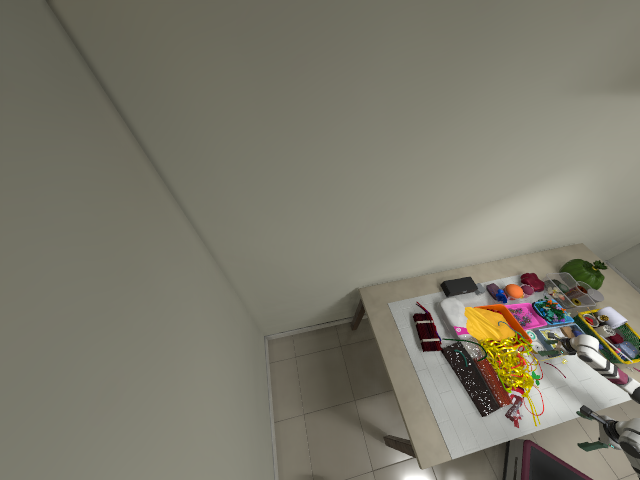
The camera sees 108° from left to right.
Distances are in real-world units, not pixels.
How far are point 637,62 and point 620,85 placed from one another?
66 mm

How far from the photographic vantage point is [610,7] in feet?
1.886

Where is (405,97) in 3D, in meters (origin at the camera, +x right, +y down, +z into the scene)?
(0.237, -0.394, 0.639)

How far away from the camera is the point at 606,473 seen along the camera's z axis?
1.577 metres

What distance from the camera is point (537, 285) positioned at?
1.532 meters

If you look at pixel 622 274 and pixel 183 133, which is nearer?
pixel 183 133

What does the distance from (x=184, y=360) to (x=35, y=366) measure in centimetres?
38.8

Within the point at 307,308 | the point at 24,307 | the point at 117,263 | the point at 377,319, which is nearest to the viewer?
the point at 24,307

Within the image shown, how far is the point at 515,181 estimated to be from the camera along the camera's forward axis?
3.442 feet

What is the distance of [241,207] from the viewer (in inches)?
32.24

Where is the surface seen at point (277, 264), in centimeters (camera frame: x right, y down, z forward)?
(-21.3, 12.3, 115.7)

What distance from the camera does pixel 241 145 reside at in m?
0.645

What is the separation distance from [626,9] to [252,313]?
191.0 centimetres

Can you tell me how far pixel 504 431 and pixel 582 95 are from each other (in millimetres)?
1451

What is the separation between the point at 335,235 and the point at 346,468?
1.658 m

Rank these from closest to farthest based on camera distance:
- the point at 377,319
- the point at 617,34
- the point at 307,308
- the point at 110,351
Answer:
the point at 110,351 → the point at 617,34 → the point at 377,319 → the point at 307,308

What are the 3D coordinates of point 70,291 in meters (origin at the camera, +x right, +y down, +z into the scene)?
(-0.369, 0.076, 0.342)

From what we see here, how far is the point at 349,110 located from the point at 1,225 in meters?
0.673

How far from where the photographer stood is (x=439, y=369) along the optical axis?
127.8 cm

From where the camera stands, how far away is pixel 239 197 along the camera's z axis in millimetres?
783

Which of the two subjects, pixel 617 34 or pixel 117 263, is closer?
pixel 117 263

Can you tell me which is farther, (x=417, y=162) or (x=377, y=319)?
(x=377, y=319)

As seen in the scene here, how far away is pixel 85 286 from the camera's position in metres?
0.368
